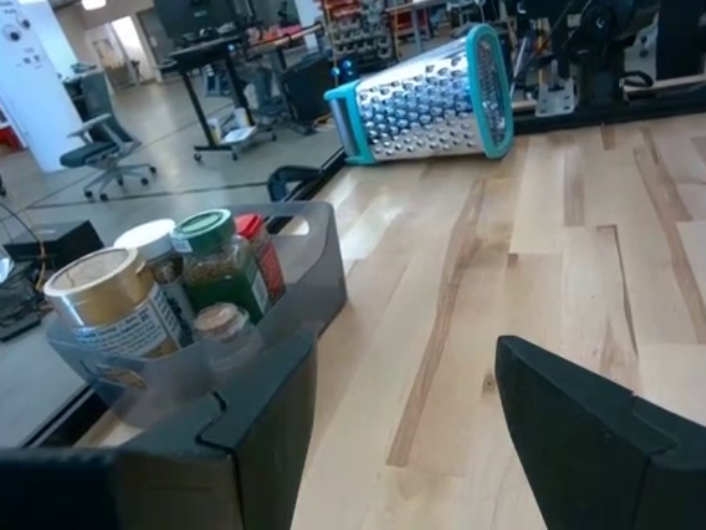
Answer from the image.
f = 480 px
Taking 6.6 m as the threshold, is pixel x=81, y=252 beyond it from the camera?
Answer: No.
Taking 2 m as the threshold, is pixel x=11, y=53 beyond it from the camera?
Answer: Yes.
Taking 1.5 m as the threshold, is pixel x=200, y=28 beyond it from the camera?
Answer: Yes.
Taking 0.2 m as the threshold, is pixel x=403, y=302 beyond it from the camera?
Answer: Yes.
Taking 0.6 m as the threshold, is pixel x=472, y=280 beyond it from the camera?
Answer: No.
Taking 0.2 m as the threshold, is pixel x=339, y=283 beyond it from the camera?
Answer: Yes.
